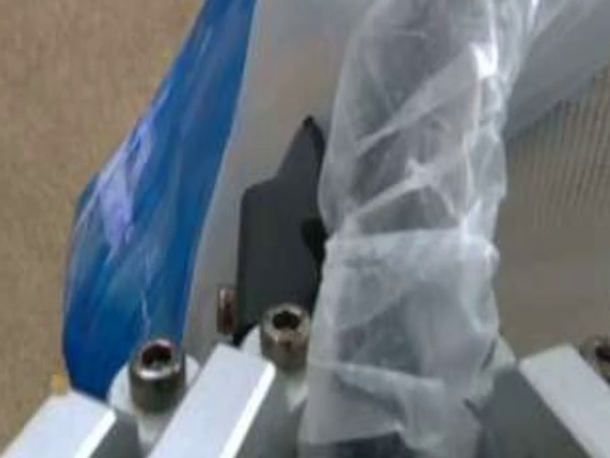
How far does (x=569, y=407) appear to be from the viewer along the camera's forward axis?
0.083 m

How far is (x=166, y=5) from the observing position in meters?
0.632

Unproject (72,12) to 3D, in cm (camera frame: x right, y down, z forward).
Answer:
(-21.4, -15.0, 57.8)

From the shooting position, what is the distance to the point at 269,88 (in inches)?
5.79

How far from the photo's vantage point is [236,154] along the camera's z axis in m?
0.156

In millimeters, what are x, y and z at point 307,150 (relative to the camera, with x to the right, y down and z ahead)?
(1, -12, 131)

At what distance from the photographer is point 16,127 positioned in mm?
516

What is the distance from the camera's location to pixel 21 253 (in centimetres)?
48.4

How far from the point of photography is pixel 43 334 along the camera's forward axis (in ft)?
1.550

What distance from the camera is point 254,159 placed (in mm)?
151

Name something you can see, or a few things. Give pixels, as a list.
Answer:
- rim together [405, 359]
